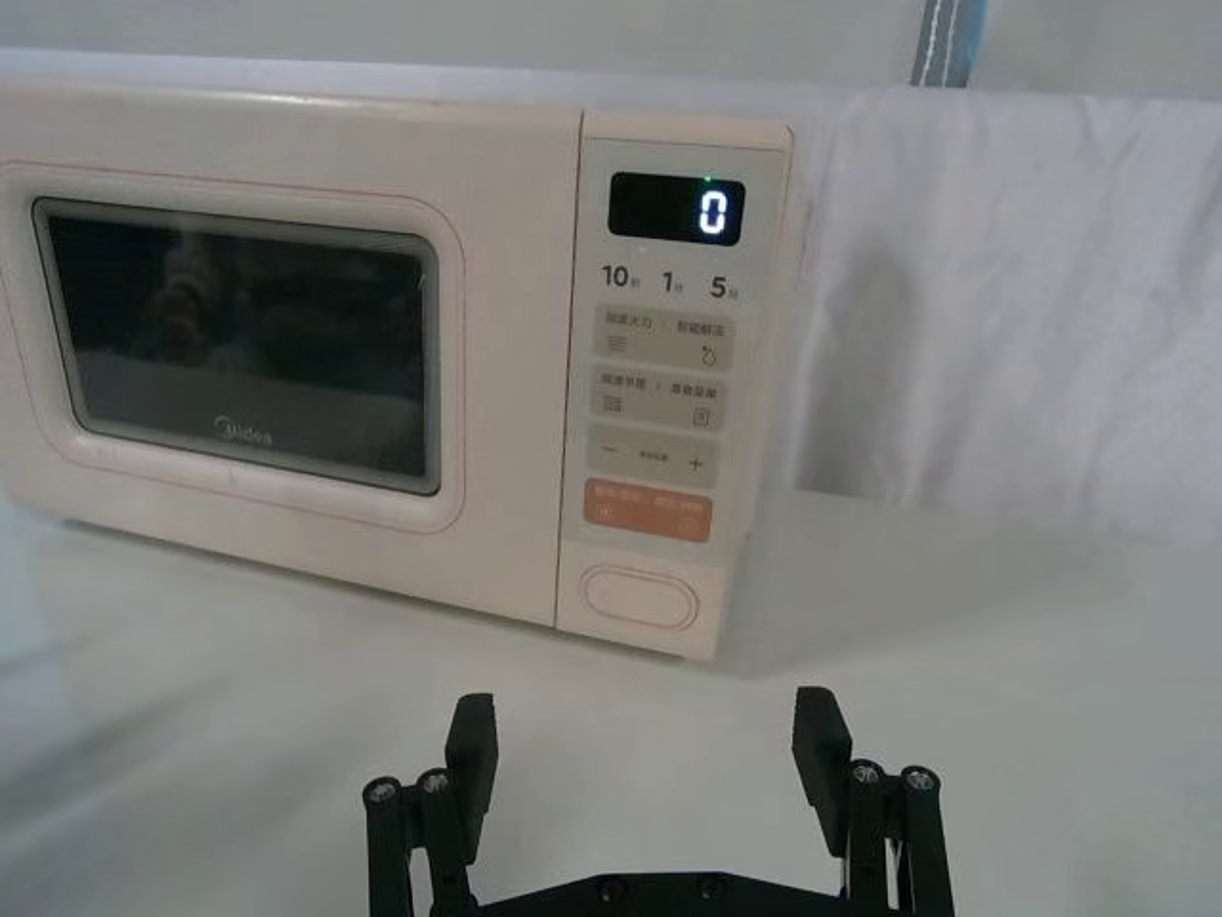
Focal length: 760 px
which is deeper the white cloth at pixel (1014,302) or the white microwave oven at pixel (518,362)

The white cloth.

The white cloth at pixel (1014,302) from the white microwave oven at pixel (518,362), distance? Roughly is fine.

0.45 metres.

